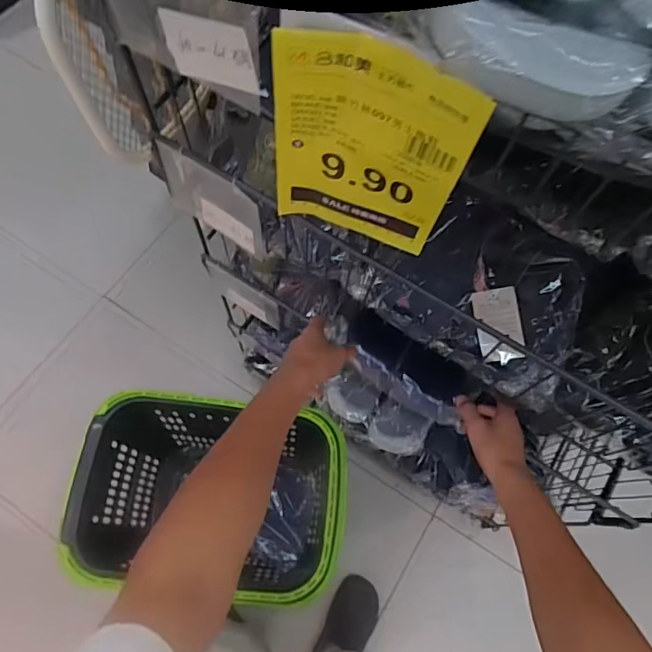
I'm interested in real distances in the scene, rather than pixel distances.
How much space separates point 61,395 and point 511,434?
1.561m

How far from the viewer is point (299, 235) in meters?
0.622

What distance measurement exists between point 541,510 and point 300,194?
38.2 centimetres

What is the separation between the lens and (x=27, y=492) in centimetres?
162.8

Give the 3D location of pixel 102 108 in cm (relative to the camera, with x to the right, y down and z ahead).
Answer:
(-23.0, -22.4, 52.0)

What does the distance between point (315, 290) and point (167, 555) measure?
0.599 m

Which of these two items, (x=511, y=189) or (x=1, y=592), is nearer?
(x=511, y=189)

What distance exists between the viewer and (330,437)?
105.2cm

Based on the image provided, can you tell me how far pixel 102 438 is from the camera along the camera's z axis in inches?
40.98

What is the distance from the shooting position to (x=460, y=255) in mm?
566

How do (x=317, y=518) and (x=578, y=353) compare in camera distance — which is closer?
(x=578, y=353)

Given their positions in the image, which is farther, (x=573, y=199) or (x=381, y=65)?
(x=573, y=199)

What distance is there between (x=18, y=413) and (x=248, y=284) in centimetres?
117.3

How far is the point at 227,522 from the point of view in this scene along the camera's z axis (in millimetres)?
381

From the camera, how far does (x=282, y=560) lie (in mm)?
1106

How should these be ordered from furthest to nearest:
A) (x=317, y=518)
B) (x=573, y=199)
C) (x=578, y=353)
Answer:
(x=317, y=518), (x=578, y=353), (x=573, y=199)

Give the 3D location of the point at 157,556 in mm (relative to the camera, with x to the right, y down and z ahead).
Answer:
(-112, 153, 336)

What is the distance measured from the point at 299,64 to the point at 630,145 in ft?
0.641

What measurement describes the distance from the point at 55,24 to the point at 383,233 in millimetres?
334

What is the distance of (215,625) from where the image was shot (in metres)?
0.345

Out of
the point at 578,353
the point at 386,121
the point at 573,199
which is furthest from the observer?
the point at 578,353

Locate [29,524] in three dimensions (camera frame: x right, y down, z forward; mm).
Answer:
(-952, 636, 1621)

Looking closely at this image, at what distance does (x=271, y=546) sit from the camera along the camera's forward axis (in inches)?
44.07
